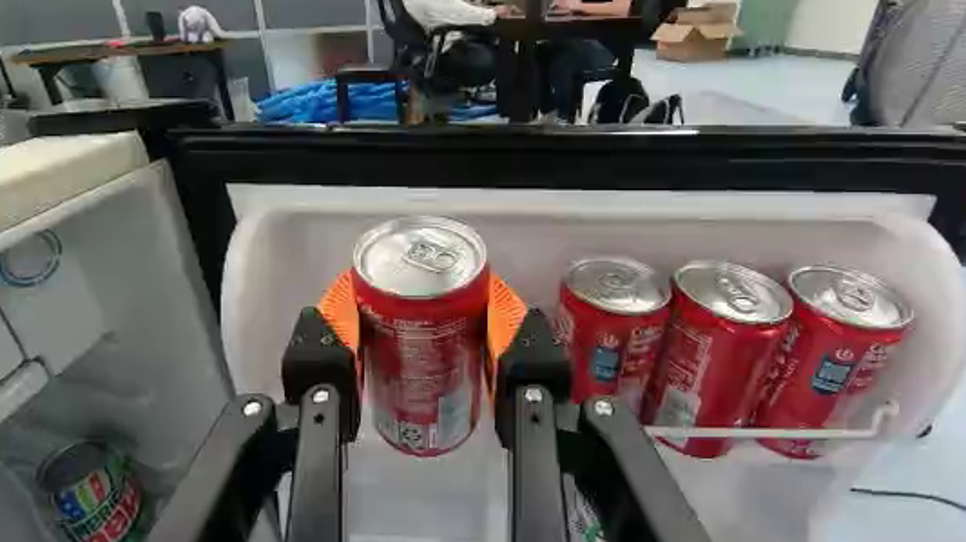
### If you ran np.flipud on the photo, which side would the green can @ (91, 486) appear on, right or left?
Left.

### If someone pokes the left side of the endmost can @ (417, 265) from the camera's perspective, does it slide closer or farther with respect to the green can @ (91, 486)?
Farther.

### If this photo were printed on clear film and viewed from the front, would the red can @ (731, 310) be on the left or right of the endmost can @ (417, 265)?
Right.

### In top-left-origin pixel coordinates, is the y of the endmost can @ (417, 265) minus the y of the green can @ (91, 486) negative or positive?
Negative.

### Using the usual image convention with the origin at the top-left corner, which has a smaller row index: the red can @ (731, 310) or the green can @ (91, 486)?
The red can.

